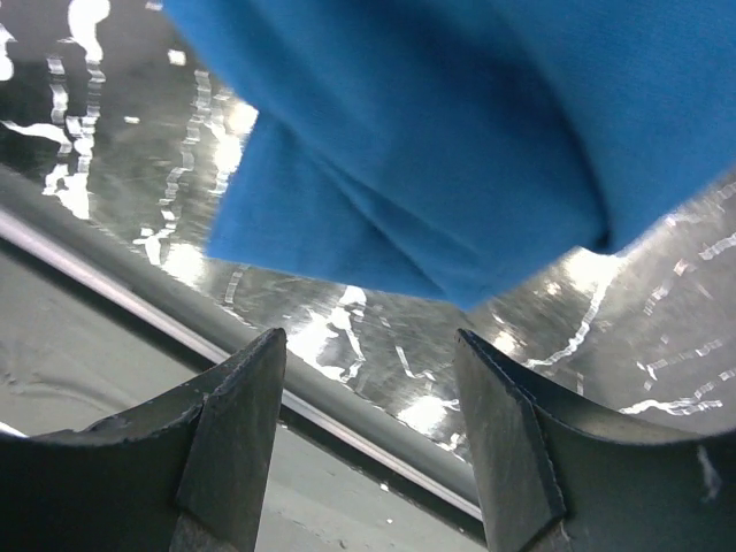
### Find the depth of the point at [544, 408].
81 millimeters

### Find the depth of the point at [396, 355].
192 millimeters

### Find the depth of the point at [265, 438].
121 millimeters

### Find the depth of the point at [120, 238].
186 millimeters

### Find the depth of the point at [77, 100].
160 millimeters

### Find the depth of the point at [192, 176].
167 millimeters

